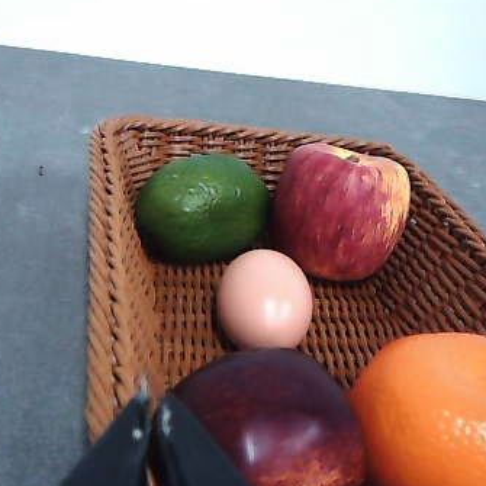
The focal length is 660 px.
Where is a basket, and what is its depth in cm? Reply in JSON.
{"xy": [119, 287], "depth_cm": 24.9}
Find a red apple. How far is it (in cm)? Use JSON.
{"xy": [343, 211], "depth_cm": 33.3}
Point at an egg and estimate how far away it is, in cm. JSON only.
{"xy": [264, 296], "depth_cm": 28.6}
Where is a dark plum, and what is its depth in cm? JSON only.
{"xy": [286, 434], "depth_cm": 19.4}
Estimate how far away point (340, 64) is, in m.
0.737
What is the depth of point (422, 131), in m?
0.656
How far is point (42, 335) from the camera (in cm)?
31.7
